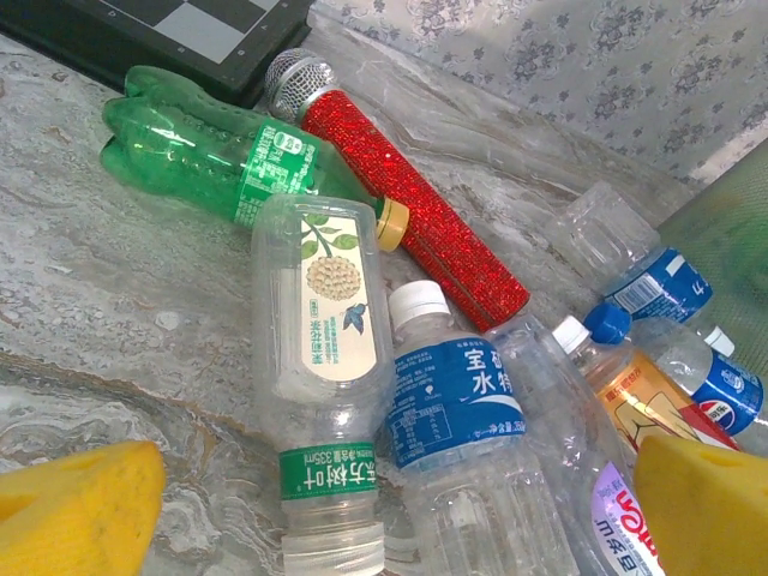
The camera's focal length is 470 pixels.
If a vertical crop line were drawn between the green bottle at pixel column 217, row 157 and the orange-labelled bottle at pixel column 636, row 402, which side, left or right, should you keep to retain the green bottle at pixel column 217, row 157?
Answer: left
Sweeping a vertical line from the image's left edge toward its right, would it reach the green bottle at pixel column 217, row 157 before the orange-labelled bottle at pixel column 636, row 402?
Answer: yes
